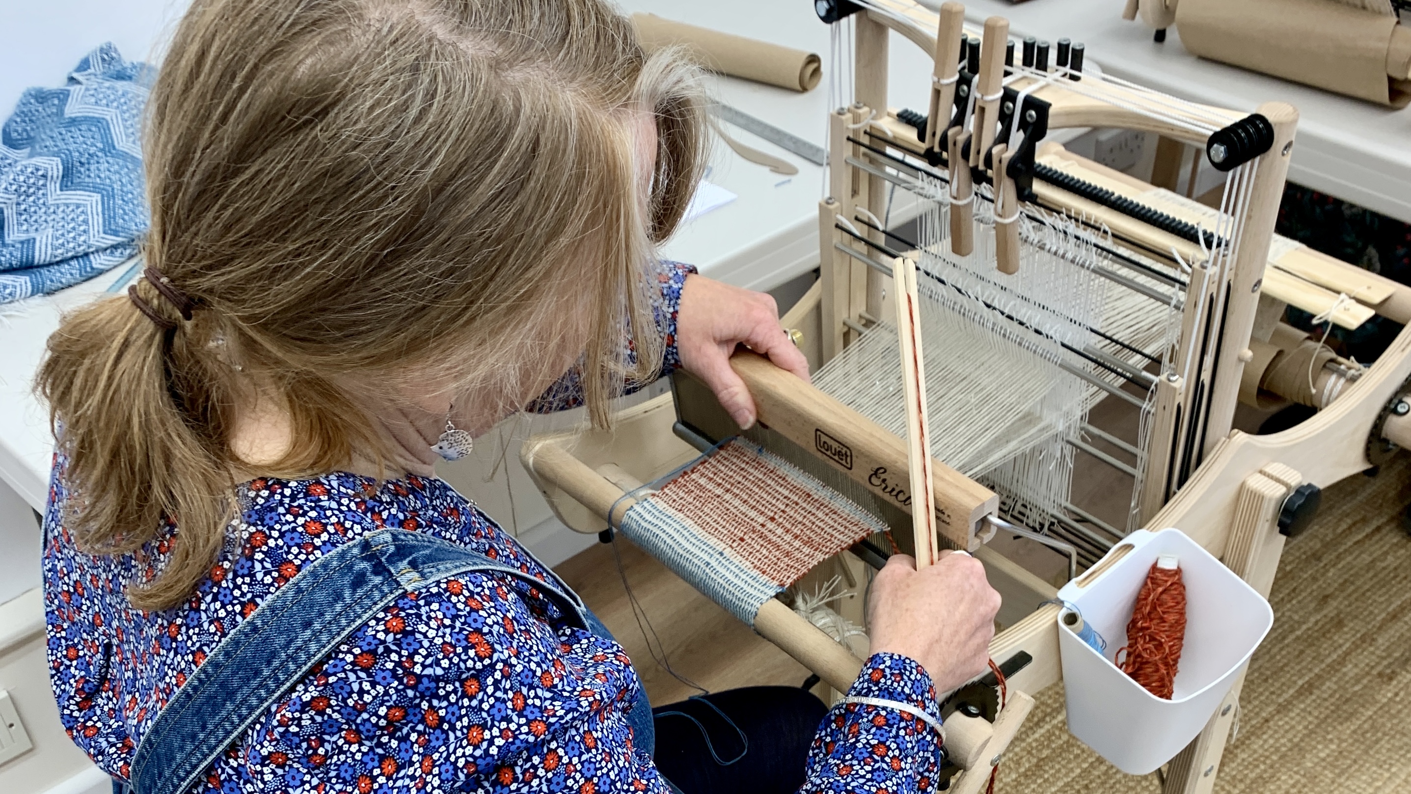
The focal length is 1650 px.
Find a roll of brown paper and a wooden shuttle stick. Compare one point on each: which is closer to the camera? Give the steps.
Roll of brown paper: at (733, 52), depth ~ 193.9 cm
Wooden shuttle stick: at (914, 409), depth ~ 112.1 cm
Comparison: 112.1 < 193.9
Answer: wooden shuttle stick
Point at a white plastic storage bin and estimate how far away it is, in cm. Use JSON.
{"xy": [1200, 665], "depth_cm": 127.2}
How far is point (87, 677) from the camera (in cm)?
106.3
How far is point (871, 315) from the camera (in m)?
1.439
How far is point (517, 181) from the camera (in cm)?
88.2
